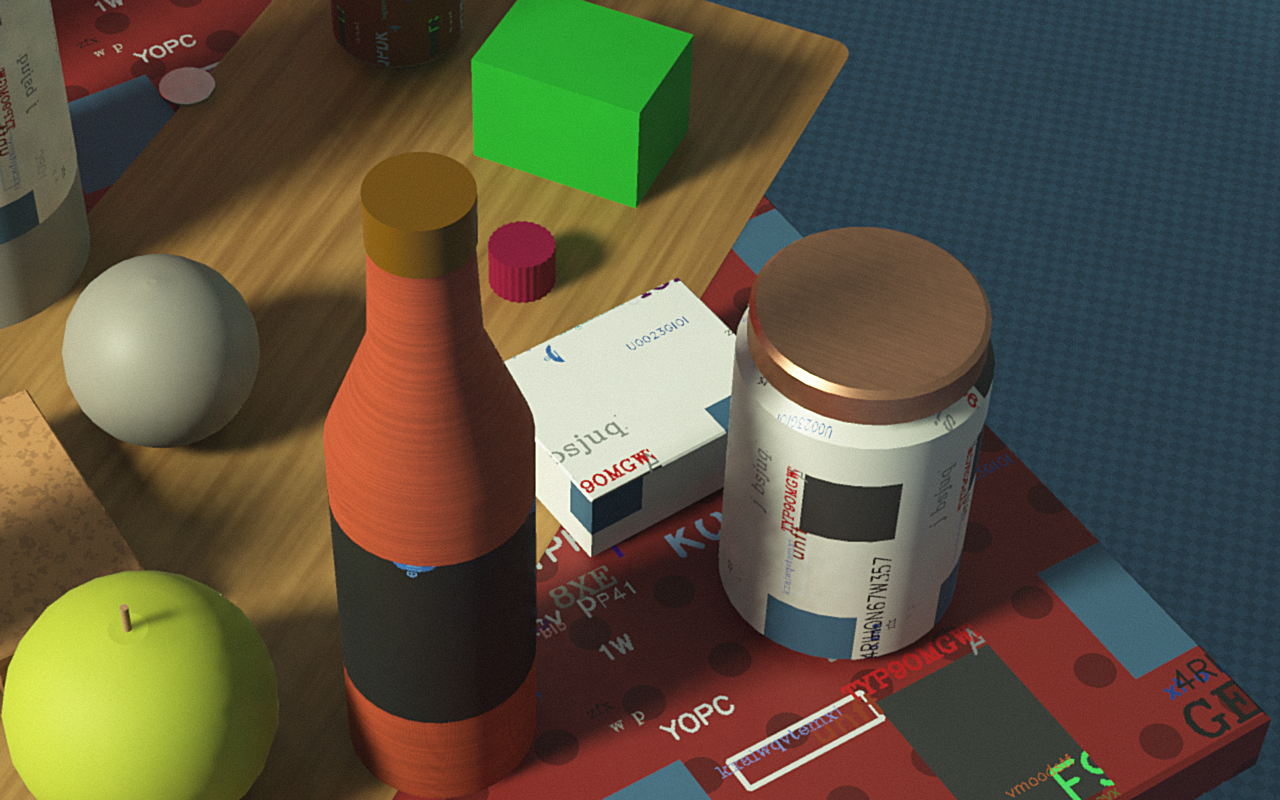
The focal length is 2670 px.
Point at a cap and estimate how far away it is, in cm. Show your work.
Location: (522, 262)
Opposite edges: (522, 222), (522, 302)
Size in pixels = 302 - 222 = 80 px
Real size ≈ 3.0 cm
Distance = focal length · real size / size in pixels = 2670 · 3.0 / 80 = 100.1 cm
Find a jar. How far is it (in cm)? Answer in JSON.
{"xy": [853, 441], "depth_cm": 79.6}
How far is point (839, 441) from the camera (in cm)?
79.6
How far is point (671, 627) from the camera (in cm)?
88.6
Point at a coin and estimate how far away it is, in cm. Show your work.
Location: (187, 87)
Opposite edges: (159, 87), (214, 87)
Size in pixels = 214 - 159 = 55 px
Real size ≈ 2.2 cm
Distance = focal length · real size / size in pixels = 2670 · 2.2 / 55 = 106.8 cm
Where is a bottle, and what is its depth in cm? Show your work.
Location: (432, 501)
Opposite edges: (326, 475), (535, 475)
Size in pixels = 535 - 326 = 209 px
Real size ≈ 5.9 cm
Distance = focal length · real size / size in pixels = 2670 · 5.9 / 209 = 75.4 cm
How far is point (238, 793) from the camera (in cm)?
80.2
